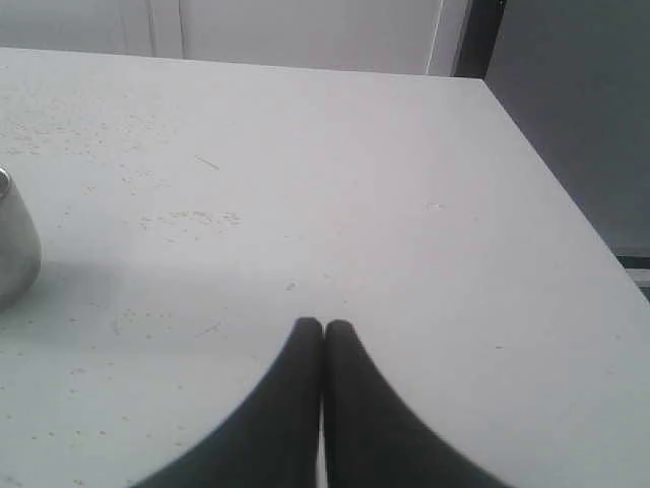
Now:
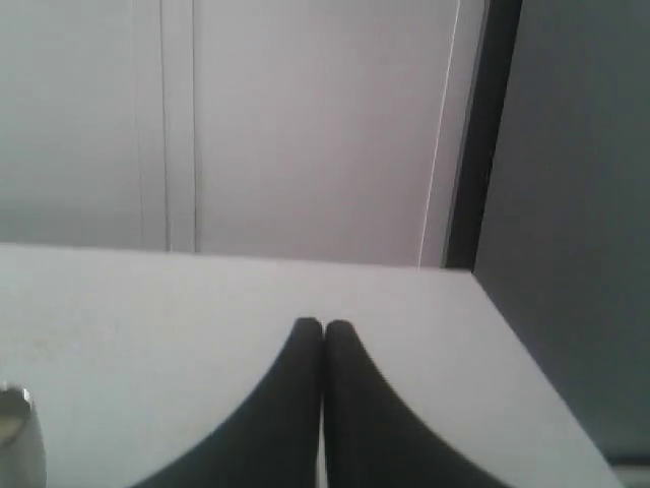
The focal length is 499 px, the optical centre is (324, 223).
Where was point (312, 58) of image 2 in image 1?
out of view
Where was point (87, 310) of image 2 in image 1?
[60, 107]
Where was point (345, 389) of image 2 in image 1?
on the gripper
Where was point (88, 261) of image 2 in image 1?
[56, 58]
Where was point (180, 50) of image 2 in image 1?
out of view
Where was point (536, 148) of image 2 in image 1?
out of view
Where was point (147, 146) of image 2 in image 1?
out of view
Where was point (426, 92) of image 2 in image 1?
out of view
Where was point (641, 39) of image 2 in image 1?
out of view
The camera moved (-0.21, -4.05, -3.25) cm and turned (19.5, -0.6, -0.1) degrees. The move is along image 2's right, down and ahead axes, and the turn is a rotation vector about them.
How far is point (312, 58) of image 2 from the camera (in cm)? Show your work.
In image 1: out of view, so can't triangulate
Depth ≈ 99.2 cm
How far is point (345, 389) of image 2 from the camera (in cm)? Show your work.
In image 1: it moves with the camera, so can't triangulate
Depth ≈ 8.9 cm
